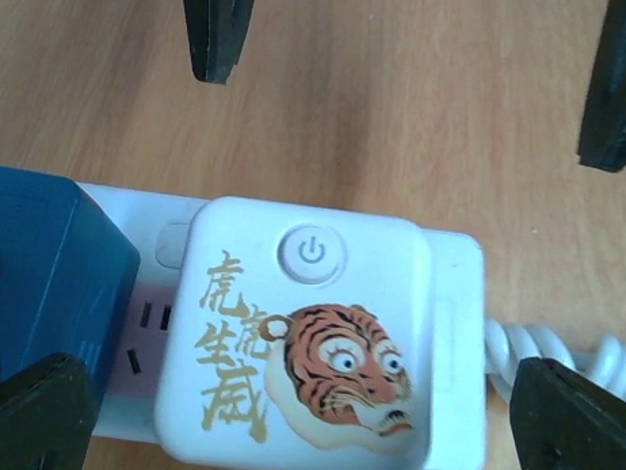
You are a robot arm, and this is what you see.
> What distance separates pixel x=79, y=144 from the tiger plug at x=304, y=461, in millimeters? Tell me briefly.
Close to 168 millimetres.
> Which has the larger distance to the camera, pixel x=373, y=80 or the tiger plug at x=304, y=461? Answer in a sentence.
Pixel x=373, y=80 is the farther one.
> Work out how far pixel x=568, y=216 is from the camera's viewpoint. (in millimeters) Tell me briefly.
225 millimetres, roughly.
> I need the depth offset of pixel x=550, y=56 relative to pixel x=79, y=144, please. (in millimeters) Answer in a sentence.
Pixel x=550, y=56 is farther by 36 millimetres.
> What is the distance between the camera and pixel x=602, y=175, in millimeters? Tell me briefly.
About 233 millimetres.
